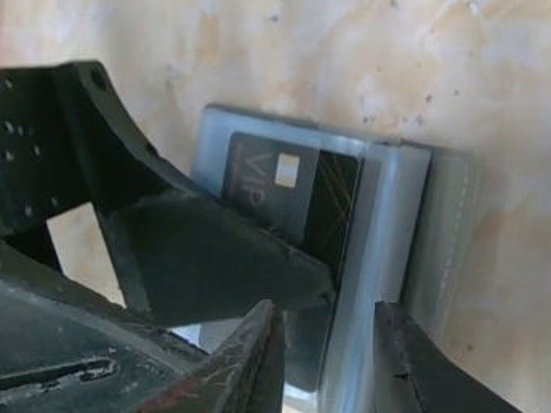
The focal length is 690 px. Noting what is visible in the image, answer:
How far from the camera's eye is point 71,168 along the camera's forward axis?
246 mm

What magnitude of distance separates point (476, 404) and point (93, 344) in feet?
0.31

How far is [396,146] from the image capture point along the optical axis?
0.22 meters

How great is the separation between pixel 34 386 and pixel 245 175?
0.12 meters

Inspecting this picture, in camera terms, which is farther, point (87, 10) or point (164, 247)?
point (87, 10)

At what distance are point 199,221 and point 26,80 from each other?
0.235 ft

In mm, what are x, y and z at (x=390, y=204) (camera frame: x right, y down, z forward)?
(37, -1, 220)

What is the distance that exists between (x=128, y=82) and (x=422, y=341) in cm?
24.2

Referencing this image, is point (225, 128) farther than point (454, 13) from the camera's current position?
Yes

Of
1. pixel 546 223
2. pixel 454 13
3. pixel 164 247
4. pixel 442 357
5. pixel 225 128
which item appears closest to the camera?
pixel 442 357

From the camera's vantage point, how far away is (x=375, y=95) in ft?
0.79

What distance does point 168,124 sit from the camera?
306 millimetres

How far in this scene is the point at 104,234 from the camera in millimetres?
253

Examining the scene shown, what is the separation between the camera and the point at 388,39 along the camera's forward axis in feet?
0.78

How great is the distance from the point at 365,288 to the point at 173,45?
14.5 centimetres

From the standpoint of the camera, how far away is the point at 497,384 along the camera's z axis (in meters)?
0.21

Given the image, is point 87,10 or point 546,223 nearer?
point 546,223

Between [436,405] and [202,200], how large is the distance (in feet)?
0.53

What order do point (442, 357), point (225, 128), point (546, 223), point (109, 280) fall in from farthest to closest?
point (109, 280), point (225, 128), point (546, 223), point (442, 357)

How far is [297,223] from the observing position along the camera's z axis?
9.63 inches

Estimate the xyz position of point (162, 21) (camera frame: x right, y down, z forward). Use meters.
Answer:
(-0.048, -0.081, 0.310)

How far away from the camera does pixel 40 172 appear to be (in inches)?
9.10

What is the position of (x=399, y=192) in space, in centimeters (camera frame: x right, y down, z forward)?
(4.0, -0.4, 22.0)
